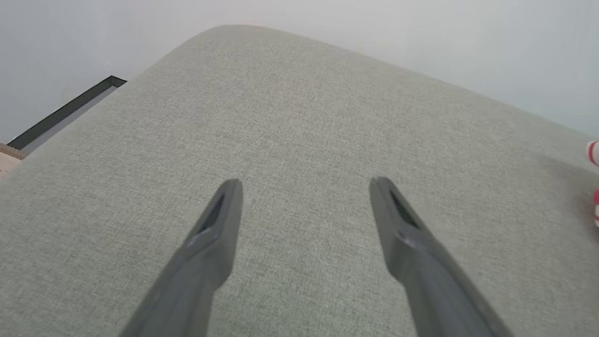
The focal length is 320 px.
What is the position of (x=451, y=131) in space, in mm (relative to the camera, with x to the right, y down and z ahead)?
(156, -37, 322)

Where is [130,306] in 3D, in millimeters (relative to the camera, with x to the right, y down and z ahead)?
(-92, 75, 181)

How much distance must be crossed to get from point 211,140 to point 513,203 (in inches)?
10.08

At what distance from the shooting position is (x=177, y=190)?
231 millimetres

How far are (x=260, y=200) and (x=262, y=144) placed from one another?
0.188 ft

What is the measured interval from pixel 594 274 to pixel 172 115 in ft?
1.174

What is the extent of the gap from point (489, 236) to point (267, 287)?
0.165 metres

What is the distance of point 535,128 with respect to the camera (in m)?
0.360

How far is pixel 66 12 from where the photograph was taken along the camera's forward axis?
0.649m

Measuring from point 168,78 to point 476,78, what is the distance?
51.1 cm

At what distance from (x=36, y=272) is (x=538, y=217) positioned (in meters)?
0.351

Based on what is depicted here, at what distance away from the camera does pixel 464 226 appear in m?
0.239

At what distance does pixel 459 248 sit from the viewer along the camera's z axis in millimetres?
226

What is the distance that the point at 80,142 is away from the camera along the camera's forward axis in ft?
0.837

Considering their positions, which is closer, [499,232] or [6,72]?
[499,232]

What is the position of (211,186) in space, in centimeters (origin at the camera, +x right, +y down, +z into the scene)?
(-6.4, 1.3, 23.6)

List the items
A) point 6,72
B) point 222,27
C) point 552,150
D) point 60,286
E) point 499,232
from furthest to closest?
point 6,72 > point 222,27 > point 552,150 > point 499,232 > point 60,286

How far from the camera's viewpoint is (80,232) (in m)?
0.202

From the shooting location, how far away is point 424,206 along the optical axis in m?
0.246

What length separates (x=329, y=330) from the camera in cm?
18.7

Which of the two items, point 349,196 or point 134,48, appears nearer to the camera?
point 349,196

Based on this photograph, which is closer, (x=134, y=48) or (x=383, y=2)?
(x=383, y=2)

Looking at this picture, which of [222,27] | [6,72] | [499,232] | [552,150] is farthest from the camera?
[6,72]
